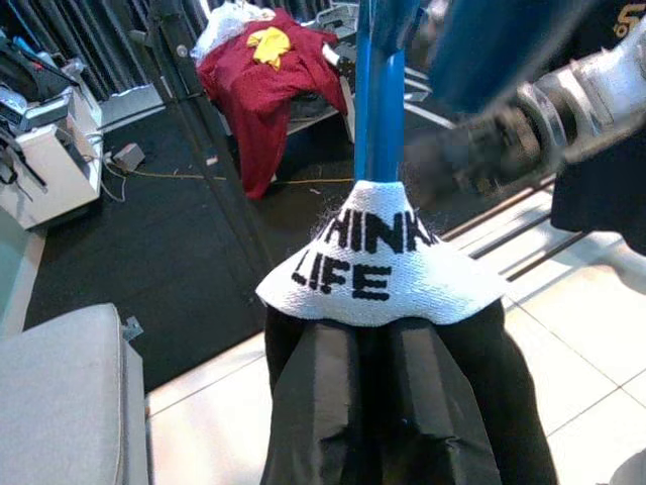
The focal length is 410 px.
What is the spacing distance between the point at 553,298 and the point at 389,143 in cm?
110.6

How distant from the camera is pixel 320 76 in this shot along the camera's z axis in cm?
141.7

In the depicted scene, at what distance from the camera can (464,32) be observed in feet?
0.25

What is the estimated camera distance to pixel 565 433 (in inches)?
31.81

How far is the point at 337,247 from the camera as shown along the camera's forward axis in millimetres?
83

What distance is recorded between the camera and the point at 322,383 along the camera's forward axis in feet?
0.23

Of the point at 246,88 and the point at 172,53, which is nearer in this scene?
the point at 172,53

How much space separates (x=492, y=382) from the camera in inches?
3.63

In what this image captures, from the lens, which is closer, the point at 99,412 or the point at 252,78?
the point at 99,412

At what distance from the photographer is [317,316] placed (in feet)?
0.27

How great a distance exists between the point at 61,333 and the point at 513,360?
100.3cm

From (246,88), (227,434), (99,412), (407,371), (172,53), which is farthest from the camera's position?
(246,88)

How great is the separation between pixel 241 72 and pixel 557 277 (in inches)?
47.46

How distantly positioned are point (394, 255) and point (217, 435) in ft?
3.33

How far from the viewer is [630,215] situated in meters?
0.87

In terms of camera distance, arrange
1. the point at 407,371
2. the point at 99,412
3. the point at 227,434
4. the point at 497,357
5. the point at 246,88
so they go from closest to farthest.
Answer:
the point at 407,371 → the point at 497,357 → the point at 99,412 → the point at 227,434 → the point at 246,88

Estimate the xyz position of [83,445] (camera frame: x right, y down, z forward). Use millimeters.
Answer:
(-389, 323, 653)

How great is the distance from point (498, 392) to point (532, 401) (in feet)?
0.05

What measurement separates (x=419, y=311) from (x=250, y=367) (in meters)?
1.07

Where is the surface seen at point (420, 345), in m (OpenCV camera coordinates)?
(0.017, 0.019, 0.076)

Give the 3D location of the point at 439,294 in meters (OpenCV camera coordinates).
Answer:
(0.022, 0.010, 0.082)

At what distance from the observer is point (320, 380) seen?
7.0cm

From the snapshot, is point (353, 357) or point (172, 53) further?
point (172, 53)
